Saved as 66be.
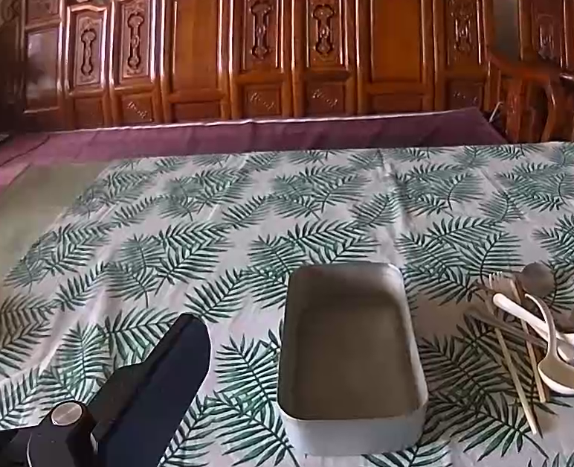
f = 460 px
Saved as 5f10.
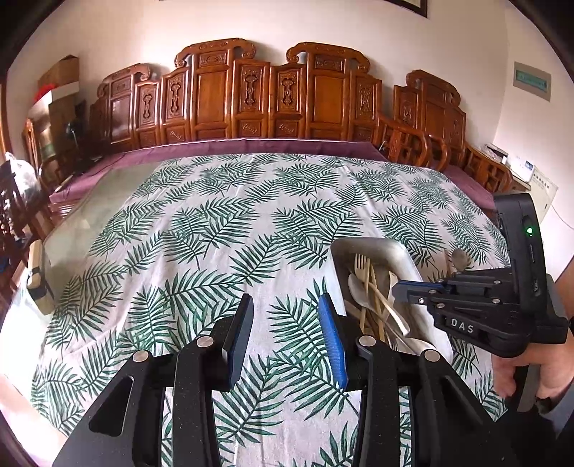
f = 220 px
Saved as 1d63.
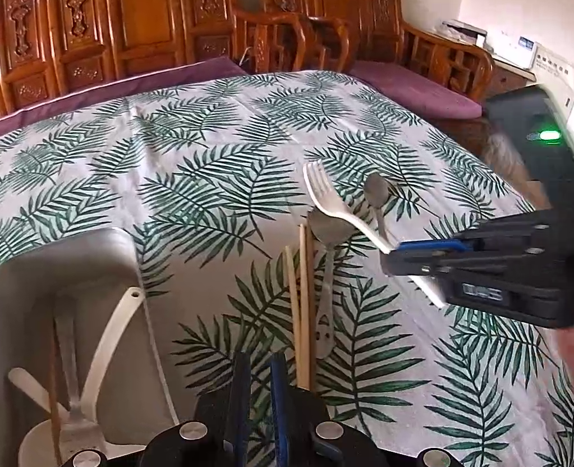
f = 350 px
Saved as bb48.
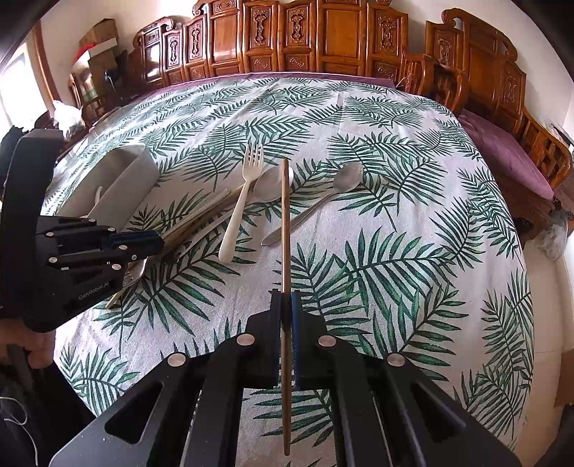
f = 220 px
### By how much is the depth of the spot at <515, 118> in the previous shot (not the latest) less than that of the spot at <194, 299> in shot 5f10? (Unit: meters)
0.16 m

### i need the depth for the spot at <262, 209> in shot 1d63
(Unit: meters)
about 0.35 m

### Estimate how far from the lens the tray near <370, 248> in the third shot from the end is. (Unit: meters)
about 0.32 m

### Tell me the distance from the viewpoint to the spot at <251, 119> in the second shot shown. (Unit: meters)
about 1.16 m

